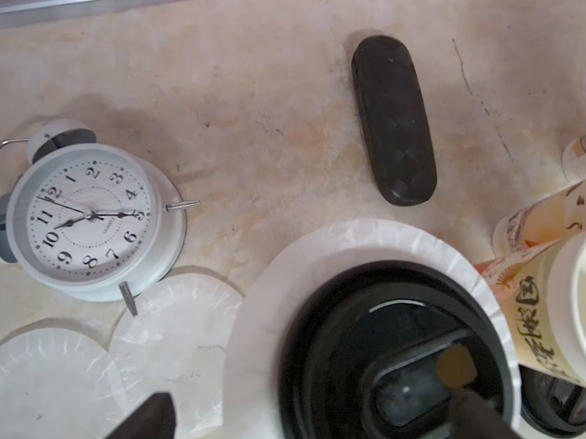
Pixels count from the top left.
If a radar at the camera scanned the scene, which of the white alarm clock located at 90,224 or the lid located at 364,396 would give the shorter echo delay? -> the lid
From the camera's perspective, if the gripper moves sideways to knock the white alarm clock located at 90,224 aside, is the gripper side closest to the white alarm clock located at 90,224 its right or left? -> left
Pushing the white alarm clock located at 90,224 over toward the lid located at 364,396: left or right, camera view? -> right
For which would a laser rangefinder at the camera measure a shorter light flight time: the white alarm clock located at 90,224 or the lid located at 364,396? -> the lid
